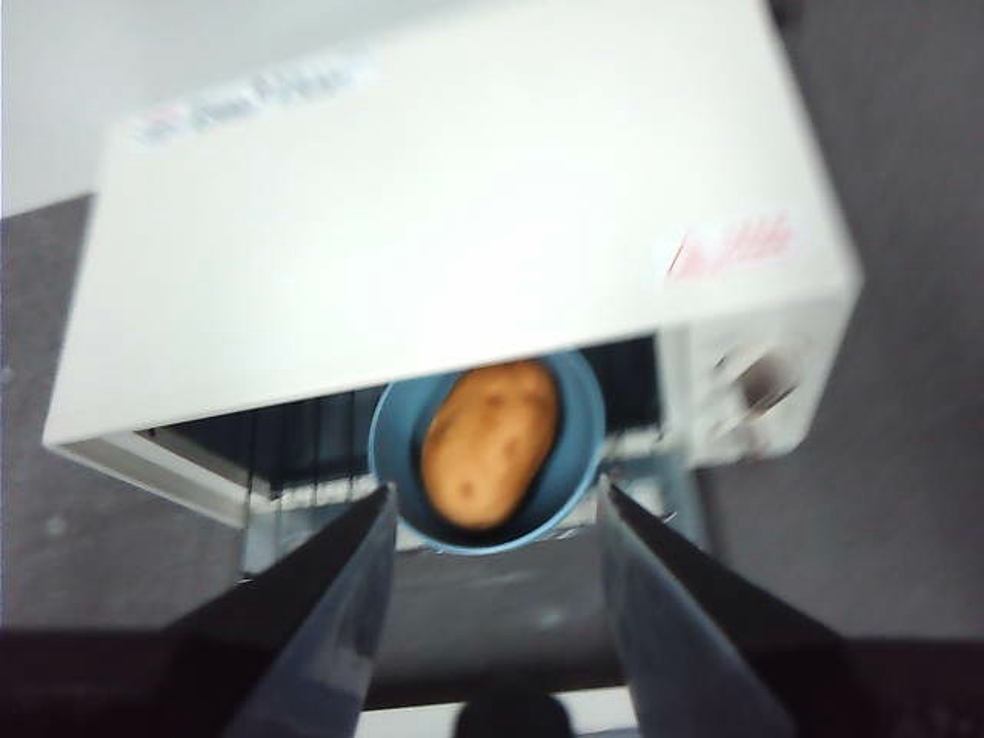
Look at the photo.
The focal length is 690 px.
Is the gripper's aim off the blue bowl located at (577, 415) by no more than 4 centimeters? no
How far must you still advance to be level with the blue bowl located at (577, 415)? About 0.211 meters.
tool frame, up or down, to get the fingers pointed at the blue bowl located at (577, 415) Down.
